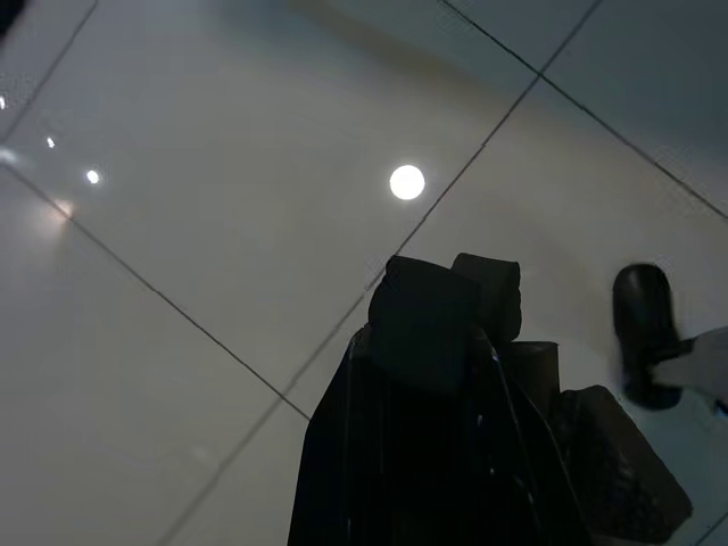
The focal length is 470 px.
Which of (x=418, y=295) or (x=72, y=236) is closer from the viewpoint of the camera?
(x=418, y=295)

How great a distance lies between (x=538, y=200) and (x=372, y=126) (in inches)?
9.40

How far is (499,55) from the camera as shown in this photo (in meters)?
0.601

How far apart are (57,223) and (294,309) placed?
0.392 meters

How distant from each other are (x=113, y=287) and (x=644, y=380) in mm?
743

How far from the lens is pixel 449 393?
0.079 m

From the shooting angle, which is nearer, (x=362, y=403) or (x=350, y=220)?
(x=362, y=403)

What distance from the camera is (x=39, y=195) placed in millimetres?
702

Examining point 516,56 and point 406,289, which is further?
point 516,56

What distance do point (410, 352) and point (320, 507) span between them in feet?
0.099

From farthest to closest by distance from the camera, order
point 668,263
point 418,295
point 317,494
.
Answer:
point 668,263 > point 418,295 > point 317,494

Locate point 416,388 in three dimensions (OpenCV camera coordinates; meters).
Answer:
(0.009, 0.021, 0.080)

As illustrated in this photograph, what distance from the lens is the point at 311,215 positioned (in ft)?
2.106

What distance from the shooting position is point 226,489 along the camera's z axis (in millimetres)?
659

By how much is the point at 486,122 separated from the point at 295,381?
0.436 meters

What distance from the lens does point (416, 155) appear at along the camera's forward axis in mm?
616

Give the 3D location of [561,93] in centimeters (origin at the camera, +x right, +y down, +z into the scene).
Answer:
(25.0, -22.6, 59.5)

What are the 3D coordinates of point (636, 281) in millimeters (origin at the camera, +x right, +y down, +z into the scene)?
(333, 15, 569)

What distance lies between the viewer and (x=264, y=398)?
0.656m

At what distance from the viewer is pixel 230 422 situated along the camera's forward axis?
660 millimetres

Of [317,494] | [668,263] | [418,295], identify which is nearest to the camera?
[317,494]

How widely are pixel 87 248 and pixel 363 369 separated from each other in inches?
29.26

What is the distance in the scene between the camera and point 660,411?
1.898ft
